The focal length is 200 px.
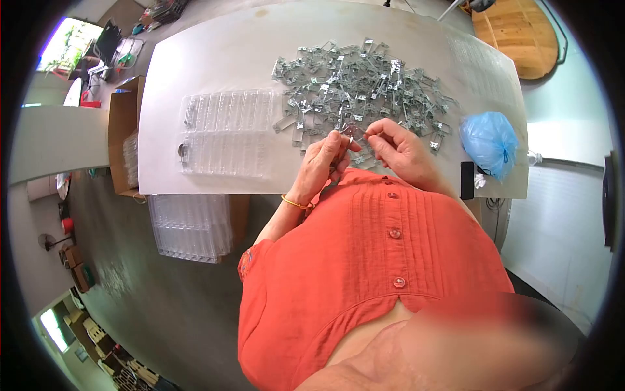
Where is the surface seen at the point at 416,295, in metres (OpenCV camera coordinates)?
(0.101, 0.093, 0.161)

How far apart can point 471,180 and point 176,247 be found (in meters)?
1.481

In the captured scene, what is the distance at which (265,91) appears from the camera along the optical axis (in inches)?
25.16

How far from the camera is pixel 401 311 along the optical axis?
15.9cm

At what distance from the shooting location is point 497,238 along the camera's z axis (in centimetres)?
139.8

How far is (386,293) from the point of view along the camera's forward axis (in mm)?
170

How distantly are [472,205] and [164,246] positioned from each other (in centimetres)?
184.9

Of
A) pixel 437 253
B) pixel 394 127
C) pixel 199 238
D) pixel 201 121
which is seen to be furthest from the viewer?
pixel 199 238

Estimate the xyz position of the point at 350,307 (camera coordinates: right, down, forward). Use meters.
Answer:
(0.036, 0.104, 0.173)

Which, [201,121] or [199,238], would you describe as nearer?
[201,121]

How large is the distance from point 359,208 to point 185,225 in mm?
898

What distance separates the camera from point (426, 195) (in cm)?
24.3

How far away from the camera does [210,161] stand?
70.0 cm

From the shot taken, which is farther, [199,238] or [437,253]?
[199,238]

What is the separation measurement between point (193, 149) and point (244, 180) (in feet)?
0.891

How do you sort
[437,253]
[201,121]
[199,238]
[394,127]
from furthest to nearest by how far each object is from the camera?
1. [199,238]
2. [201,121]
3. [394,127]
4. [437,253]

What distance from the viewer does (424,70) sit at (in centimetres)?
59.2

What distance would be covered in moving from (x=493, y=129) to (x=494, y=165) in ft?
0.459

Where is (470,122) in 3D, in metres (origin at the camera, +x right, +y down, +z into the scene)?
(0.627, -0.312, 0.567)

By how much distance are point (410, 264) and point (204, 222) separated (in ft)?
2.815

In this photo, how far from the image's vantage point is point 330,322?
0.170 meters

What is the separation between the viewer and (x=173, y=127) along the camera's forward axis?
67.3cm
